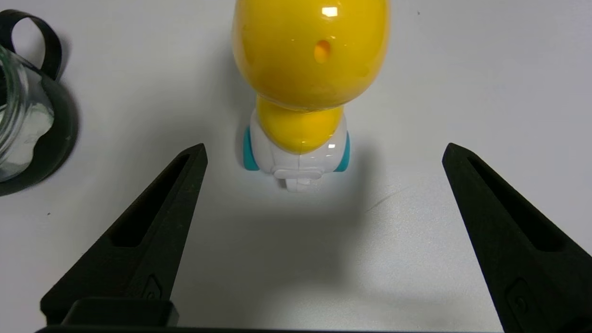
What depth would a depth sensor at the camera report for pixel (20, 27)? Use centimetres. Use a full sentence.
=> Along the camera's viewing axis, pixel (20, 27) is 19.2 cm out.
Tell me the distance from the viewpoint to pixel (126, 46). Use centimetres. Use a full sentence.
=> The z-distance from the camera to pixel (126, 46) is 19.3 cm.
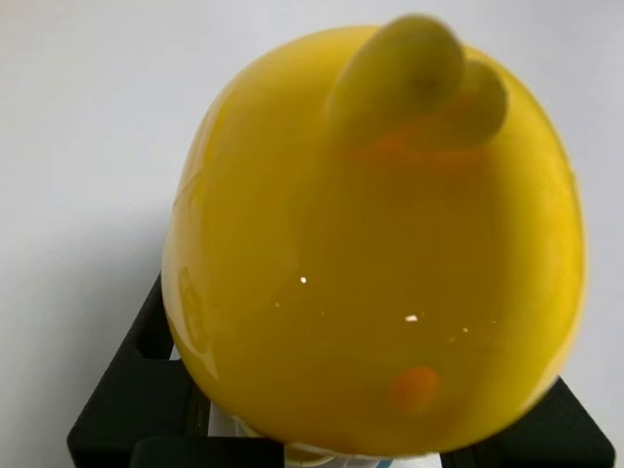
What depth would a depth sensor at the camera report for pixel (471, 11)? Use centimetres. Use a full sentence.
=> Along the camera's viewing axis, pixel (471, 11) is 32.0 cm out.
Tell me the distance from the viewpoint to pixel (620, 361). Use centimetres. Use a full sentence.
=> The z-distance from the camera to pixel (620, 361) is 19.8 cm.
